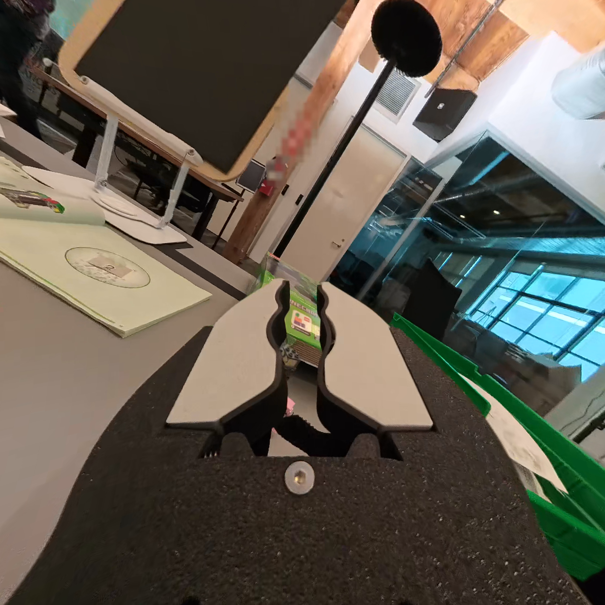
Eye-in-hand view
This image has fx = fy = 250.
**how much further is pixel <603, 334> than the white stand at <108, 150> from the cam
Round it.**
Pixel <603, 334> is farther by 294 centimetres.

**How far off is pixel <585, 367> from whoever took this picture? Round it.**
Pixel <585, 367> sits about 327 centimetres away.

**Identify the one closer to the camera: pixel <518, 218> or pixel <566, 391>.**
Pixel <566, 391> is closer to the camera.

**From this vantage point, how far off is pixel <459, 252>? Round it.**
Pixel <459, 252> sits about 484 centimetres away.

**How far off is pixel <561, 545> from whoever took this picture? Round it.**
That's 25 centimetres.

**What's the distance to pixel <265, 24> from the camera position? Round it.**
45 centimetres or so.

